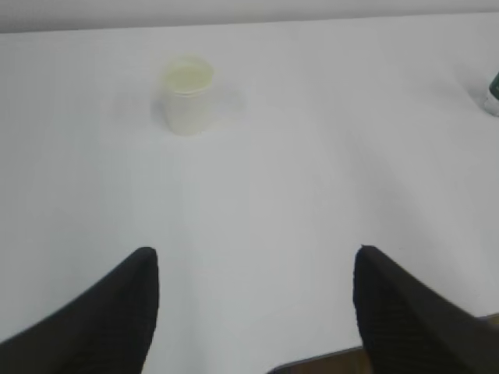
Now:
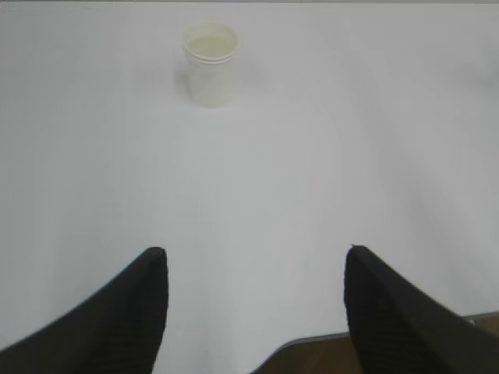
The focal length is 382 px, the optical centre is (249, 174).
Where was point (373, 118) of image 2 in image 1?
[349, 138]
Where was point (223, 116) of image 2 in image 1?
[203, 144]
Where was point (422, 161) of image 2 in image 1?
[396, 180]
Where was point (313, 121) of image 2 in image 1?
[291, 144]
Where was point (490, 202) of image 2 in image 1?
[462, 218]
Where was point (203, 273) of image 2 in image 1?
[190, 308]
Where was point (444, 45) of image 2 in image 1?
[413, 60]
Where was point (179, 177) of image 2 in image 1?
[162, 210]
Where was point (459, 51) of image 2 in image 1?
[428, 64]
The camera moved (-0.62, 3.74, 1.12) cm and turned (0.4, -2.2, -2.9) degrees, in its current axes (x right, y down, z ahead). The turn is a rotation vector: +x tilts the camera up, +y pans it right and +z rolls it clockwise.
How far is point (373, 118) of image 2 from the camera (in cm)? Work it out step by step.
Match in image 1: (349, 138)
Lens distortion: small
Without the rotation = (349, 138) rotated by (-0.4, 2.2, 2.9) degrees = (366, 146)
Shift in y = 146 - 118 = 28 px
Pixels from centre = 146 - 174 = -28 px
Depth = (focal length * move down - pixels from centre * move ahead) / shift = (382 * 3.74 - (-28) * 1.12) / 28 = (1428.68 - (-31.36)) / 28 = 1460.04 / 28 = 52.1 cm
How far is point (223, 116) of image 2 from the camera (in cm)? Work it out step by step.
Match in image 1: (203, 144)
Lens distortion: small
Without the rotation = (203, 144) rotated by (-0.4, 2.2, 2.9) degrees = (219, 145)
Shift in y = 145 - 116 = 29 px
Pixels from centre = 145 - 174 = -29 px
Depth = (focal length * move down - pixels from centre * move ahead) / shift = (382 * 3.74 - (-29) * 1.12) / 29 = (1428.68 - (-32.48)) / 29 = 1461.16 / 29 = 50.4 cm
